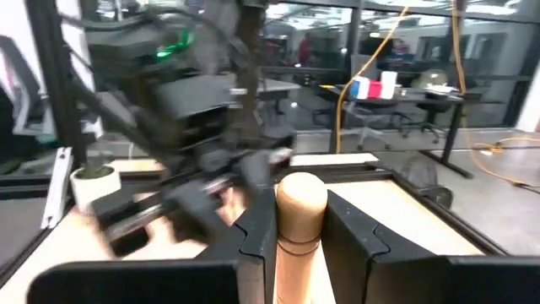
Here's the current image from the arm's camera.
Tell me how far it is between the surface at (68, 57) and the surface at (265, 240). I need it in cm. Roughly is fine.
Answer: 60
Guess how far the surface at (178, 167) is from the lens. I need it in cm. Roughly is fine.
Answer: 23
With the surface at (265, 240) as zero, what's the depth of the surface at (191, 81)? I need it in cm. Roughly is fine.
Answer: 15
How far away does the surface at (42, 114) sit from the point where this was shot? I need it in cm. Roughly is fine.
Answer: 228
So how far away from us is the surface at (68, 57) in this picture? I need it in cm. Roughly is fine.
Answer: 49
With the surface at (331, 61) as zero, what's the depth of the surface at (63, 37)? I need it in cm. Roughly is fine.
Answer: -342
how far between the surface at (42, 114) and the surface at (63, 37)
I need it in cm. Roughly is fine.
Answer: 240
